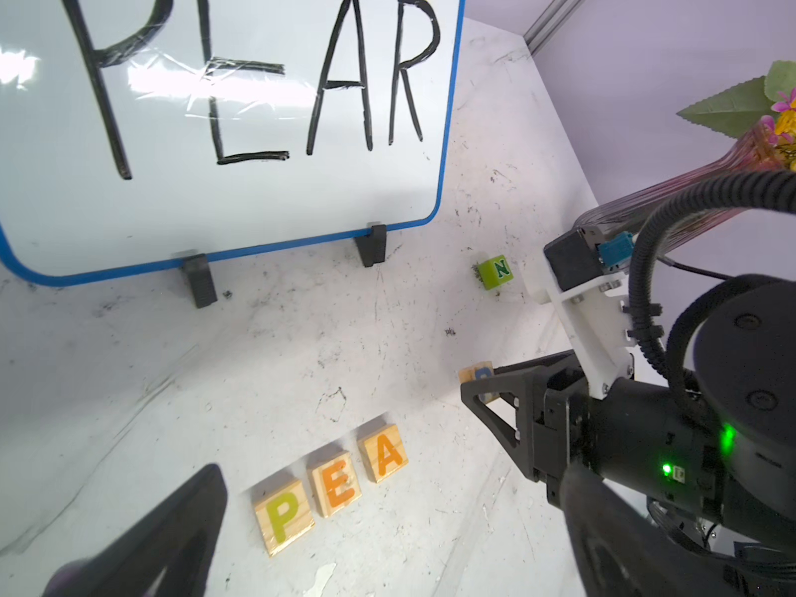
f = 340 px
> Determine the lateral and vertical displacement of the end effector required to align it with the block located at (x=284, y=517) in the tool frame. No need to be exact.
Left 71 millimetres, down 123 millimetres.
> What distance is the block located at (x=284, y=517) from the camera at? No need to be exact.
209 millimetres.
